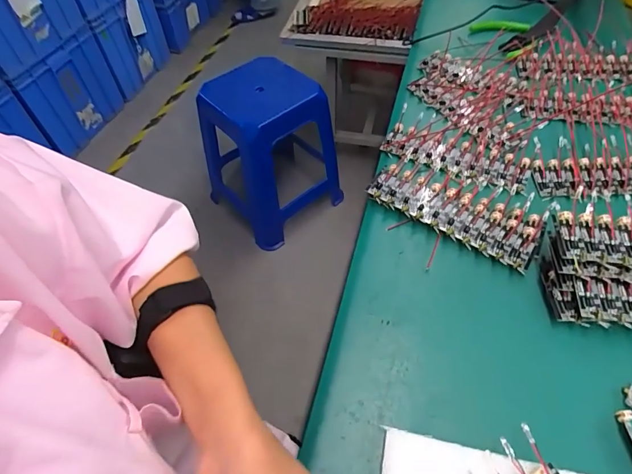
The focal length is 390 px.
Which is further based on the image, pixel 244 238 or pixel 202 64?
pixel 202 64

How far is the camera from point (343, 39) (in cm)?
111.0

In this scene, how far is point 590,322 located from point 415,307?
0.132m

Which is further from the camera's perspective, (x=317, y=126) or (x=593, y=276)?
(x=317, y=126)

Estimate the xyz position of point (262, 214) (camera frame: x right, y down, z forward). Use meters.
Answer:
(-0.172, -0.073, 1.250)

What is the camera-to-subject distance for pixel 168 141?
1.723 metres

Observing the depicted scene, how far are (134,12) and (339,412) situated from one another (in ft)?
6.492

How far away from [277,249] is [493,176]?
952mm

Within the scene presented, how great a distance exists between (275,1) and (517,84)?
217.3 centimetres

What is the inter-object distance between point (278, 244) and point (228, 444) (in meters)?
1.075

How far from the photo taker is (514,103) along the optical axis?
467 mm

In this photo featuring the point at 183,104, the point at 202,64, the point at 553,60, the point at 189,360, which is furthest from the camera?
the point at 202,64

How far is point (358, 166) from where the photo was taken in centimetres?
154.5

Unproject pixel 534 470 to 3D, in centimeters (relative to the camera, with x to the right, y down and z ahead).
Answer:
(13.8, 14.8, 24.5)

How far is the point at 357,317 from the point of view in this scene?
1.081 ft

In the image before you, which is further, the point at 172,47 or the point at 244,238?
the point at 172,47

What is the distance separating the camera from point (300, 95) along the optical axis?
3.458 feet

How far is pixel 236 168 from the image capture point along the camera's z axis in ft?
4.434

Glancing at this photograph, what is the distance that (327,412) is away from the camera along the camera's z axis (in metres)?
0.284

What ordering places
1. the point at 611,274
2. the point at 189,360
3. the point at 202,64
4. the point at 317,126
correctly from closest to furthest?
the point at 189,360 < the point at 611,274 < the point at 317,126 < the point at 202,64

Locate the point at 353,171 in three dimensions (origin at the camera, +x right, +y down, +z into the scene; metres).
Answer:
(0.148, -0.261, 1.533)

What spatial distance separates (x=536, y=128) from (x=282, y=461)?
16.78 inches

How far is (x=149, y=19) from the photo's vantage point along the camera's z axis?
6.194 ft
